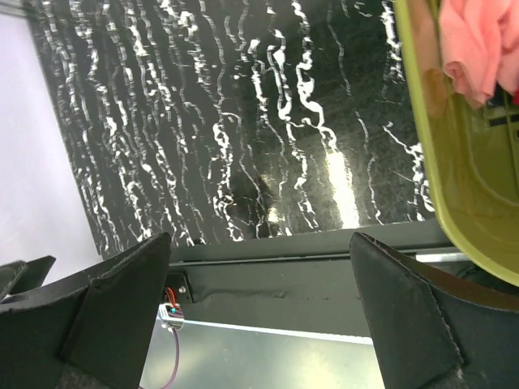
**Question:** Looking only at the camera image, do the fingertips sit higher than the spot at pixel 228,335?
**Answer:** yes

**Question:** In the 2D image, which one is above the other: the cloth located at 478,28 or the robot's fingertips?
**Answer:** the cloth located at 478,28

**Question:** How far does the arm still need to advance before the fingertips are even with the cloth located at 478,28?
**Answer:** 200 millimetres

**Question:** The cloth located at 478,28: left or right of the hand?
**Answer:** right

